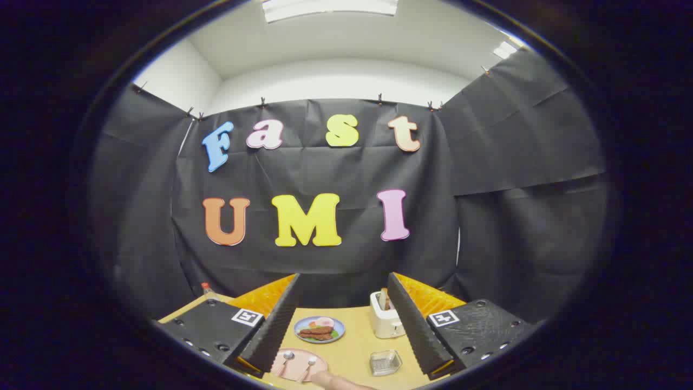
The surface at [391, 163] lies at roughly 1001 millimetres from the camera.
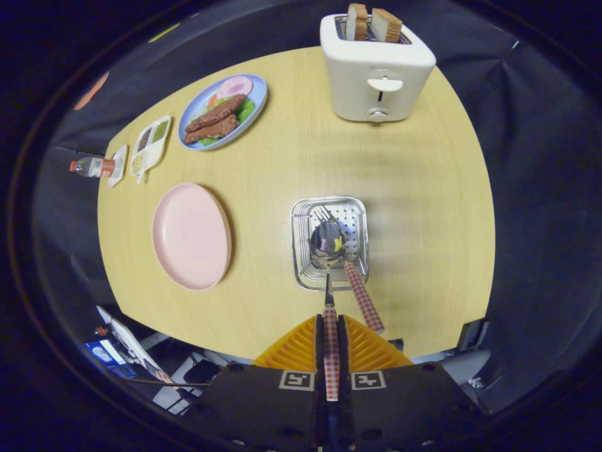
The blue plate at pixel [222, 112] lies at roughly 290 millimetres from the camera.
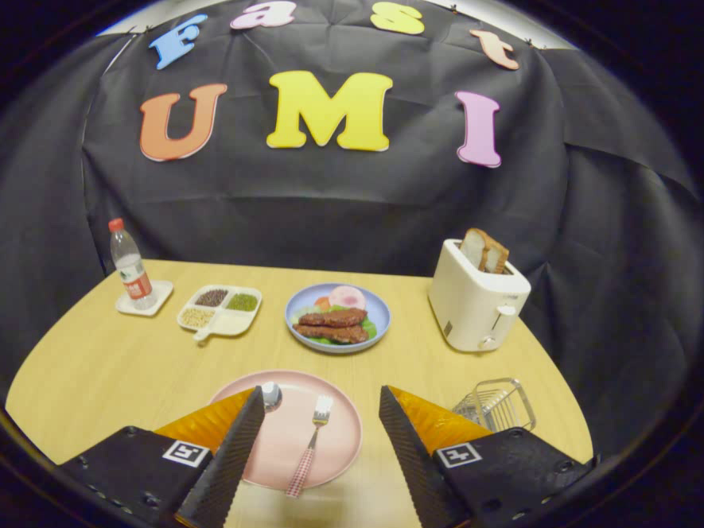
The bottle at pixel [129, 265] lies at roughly 364 millimetres from the camera.
